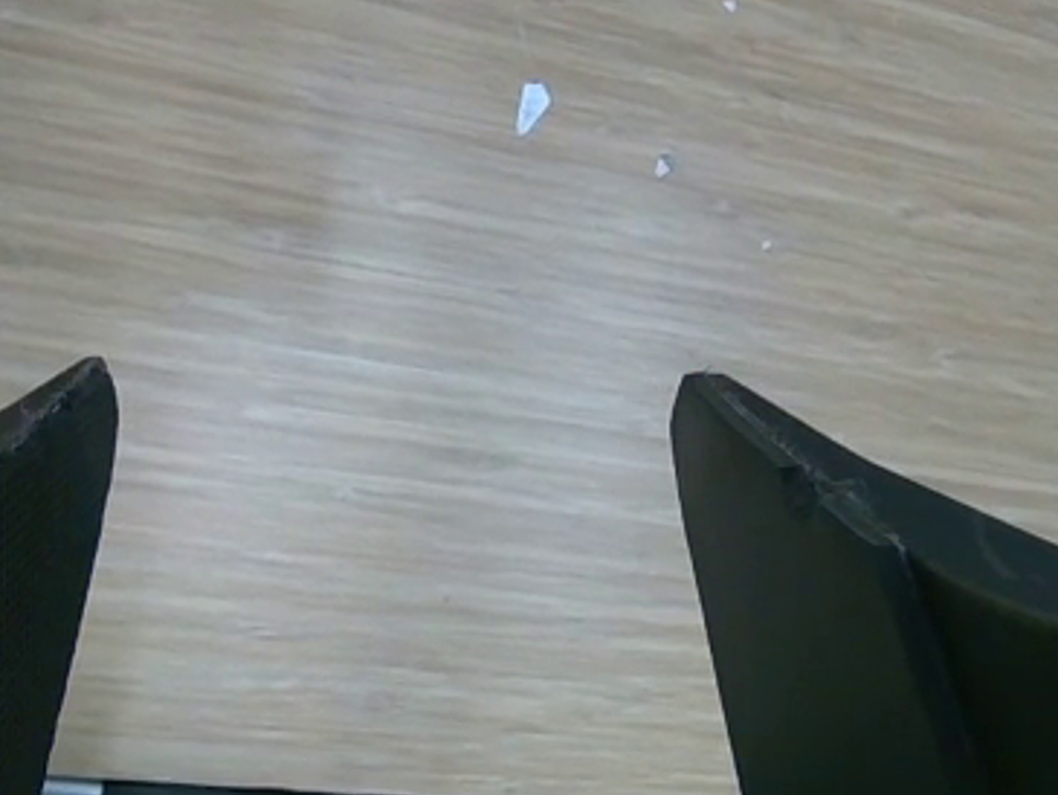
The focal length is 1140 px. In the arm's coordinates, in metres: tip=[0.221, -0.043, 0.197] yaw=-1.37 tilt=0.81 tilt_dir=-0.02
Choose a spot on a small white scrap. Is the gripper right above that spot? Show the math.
Small white scrap: pixel (531, 103)
Spot straight below the gripper: (263, 259)
Gap right in the image ~ 0.080 m
Gap up in the image ~ 0.045 m
Image right, in the arm's axes = (cos(yaw), sin(yaw)) = (cos(-1.37), sin(-1.37)) = (0.199, -0.980)
Image up, in the arm's axes = (-sin(yaw), cos(yaw)) = (0.980, 0.199)
Move = gap right * image right + gap up * image up = 0.080 * (0.199, -0.980) + 0.045 * (0.980, 0.199) = (0.060, -0.069) m
Target = tip + move = (0.221, -0.043) + (0.060, -0.069) = (0.281, -0.112) m
Length of the move = sqrt(0.060**2 + (-0.069)**2) = 0.091 m
Lined up (within 0.02 m)? 0.091 >= 0.02, so no
